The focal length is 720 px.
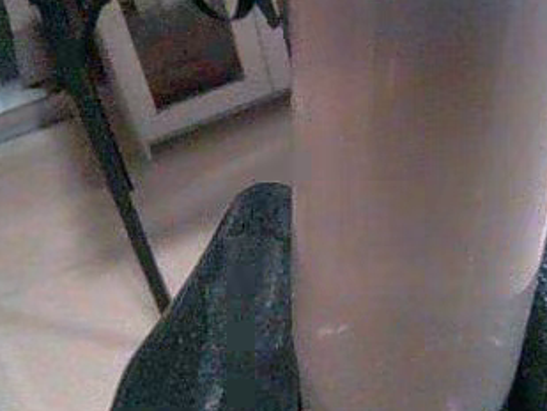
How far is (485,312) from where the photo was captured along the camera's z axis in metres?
0.056

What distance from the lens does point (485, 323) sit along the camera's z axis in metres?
0.056

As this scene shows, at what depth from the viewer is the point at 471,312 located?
0.180ft

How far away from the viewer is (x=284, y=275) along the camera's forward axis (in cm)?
6.8

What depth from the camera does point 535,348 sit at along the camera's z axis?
6.5 centimetres

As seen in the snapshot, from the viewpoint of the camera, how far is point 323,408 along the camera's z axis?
6.4 centimetres

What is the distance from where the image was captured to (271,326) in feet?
0.217
